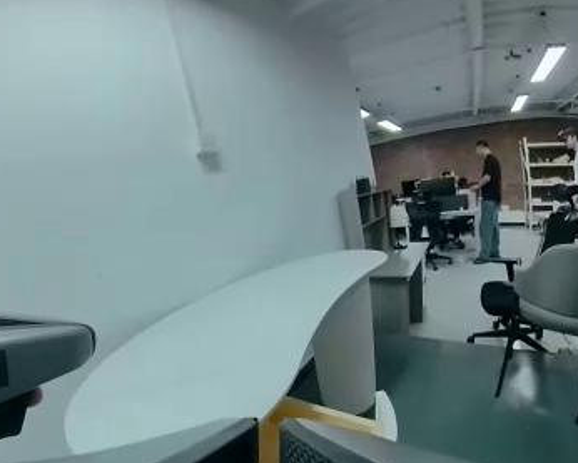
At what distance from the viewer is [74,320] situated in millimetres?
564

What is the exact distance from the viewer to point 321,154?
5.727 ft

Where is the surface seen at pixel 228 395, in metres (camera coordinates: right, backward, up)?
(-0.099, -0.348, -0.263)

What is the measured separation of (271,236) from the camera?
127.9 centimetres

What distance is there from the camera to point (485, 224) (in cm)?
346.9

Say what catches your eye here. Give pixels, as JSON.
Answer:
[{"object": "drawer", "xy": [318, 422]}]

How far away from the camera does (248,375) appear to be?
396mm

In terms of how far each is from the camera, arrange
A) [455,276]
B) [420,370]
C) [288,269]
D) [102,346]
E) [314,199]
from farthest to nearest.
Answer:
[455,276] → [314,199] → [420,370] → [288,269] → [102,346]

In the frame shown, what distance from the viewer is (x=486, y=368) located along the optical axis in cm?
109.4

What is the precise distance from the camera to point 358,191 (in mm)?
2030

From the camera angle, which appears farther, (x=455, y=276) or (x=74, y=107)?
(x=455, y=276)

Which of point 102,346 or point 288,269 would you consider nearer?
point 102,346

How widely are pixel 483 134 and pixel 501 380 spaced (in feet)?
19.032

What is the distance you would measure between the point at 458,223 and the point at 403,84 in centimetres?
245.4

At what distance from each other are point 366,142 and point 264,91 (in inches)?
55.09

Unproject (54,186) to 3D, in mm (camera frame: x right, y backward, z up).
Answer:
(-669, -585, 171)

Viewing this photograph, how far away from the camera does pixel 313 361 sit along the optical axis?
1.414m

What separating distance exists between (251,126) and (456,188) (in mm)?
3834
